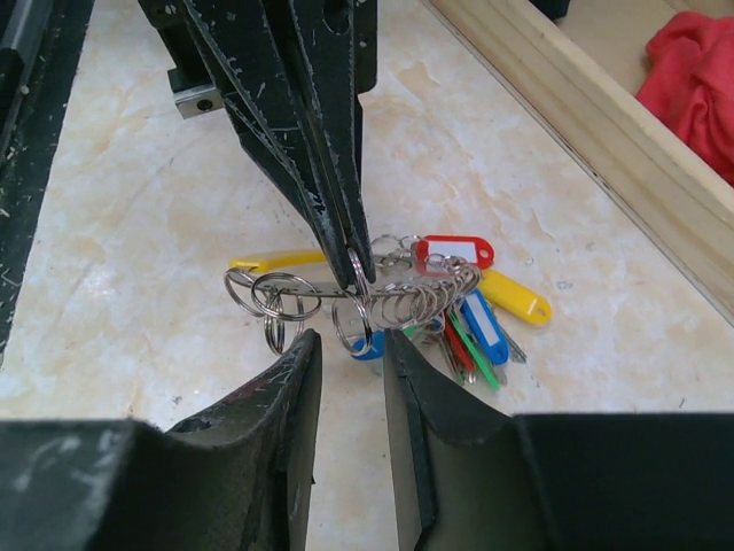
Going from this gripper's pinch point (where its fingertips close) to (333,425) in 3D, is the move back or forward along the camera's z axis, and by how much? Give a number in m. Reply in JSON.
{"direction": "forward", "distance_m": 0.076}

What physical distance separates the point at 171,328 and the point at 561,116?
0.293 m

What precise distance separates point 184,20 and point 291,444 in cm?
12.5

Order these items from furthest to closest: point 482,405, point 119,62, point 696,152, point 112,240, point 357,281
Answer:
point 119,62
point 696,152
point 112,240
point 357,281
point 482,405

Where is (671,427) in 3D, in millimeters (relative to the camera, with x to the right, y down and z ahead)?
(23, 11, 34)

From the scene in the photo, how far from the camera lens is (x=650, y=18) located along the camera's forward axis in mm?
408

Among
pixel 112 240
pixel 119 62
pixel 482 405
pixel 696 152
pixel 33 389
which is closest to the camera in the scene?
pixel 482 405

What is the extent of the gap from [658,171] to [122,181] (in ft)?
1.084

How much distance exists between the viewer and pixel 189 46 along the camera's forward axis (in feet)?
0.524

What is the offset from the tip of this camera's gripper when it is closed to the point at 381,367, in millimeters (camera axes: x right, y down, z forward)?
(11, 27, 92)

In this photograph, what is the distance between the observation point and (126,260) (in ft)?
0.823

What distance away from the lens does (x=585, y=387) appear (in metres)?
0.250

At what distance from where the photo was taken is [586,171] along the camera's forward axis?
1.052 feet

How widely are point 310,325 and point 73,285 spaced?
0.425 ft

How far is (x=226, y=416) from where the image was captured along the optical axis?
0.079m

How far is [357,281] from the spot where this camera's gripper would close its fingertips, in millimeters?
19

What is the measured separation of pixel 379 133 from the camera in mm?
314

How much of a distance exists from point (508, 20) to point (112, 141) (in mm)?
284

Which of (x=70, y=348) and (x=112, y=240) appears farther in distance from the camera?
(x=112, y=240)

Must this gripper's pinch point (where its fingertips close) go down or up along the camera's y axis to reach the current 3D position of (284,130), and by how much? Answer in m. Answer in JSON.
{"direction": "up", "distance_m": 0.062}

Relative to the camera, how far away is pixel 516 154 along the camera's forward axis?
1.053ft

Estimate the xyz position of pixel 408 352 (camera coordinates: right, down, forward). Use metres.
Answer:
(0.011, 0.019, 0.119)

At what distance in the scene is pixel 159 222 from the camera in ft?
0.866

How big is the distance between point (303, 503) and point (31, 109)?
347 mm

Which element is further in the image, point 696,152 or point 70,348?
point 696,152

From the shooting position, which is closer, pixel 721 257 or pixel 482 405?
pixel 482 405

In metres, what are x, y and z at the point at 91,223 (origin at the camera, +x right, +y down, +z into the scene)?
(-0.160, -0.032, 0.258)
